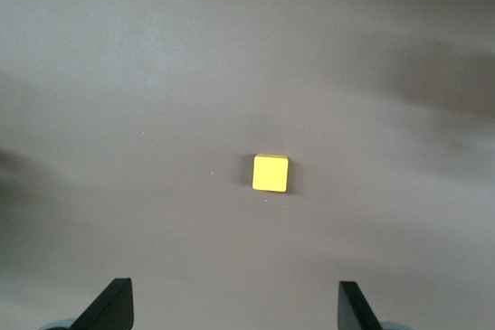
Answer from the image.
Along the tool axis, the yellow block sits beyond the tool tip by 0.36 m.
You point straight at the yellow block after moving 0.03 m right and 0.01 m up.
